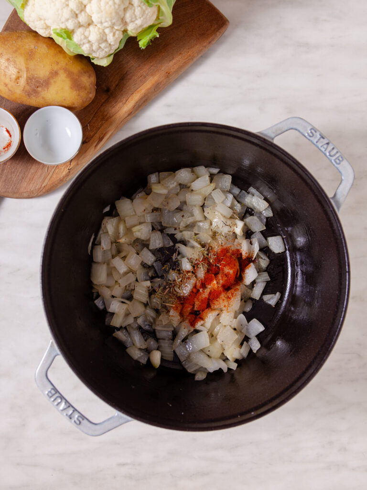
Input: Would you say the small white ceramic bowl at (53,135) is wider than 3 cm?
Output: yes
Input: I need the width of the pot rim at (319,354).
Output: Width-wise, the pot rim at (319,354) comes in at 25.0 cm.
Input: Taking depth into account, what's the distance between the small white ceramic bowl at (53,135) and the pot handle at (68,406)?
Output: Between the small white ceramic bowl at (53,135) and the pot handle at (68,406), the distance is 23.9 cm.
